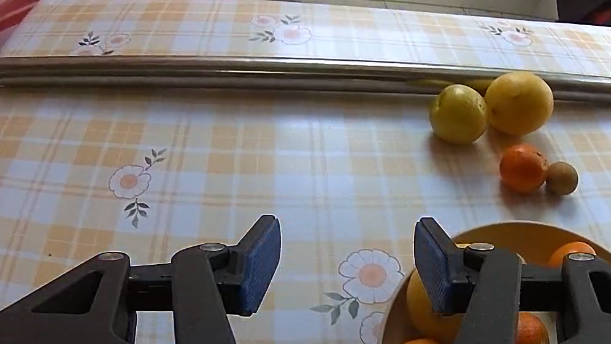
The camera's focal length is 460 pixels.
Is the lemon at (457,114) too wide to fit between gripper fingers that open to 9.8cm?
no
Keeping the camera still, which direction would the lemon have to move to be centred left-to-right in the image? Answer left or right.
left
